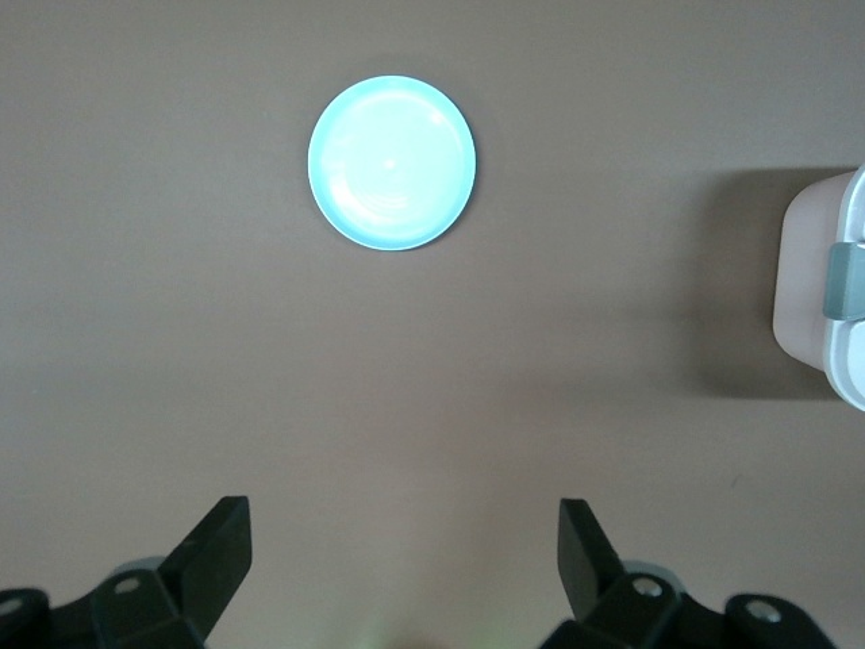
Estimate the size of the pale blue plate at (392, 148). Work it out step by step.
Physical span: about 18.5 cm
Opposite edges: (391, 76), (391, 249)
Span in the image = 249 - 76 = 173 px
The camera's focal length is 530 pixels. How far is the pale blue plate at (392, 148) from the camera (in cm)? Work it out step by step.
Distance = focal length * physical span / span in the image = 530 * 18.5 / 173 = 56.7 cm
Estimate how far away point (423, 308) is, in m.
0.614
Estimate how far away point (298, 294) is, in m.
0.621
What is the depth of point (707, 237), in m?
0.580
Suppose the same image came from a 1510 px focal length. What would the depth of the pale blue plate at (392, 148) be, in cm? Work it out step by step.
Distance = focal length * physical span / span in the image = 1510 * 18.5 / 173 = 161.5 cm
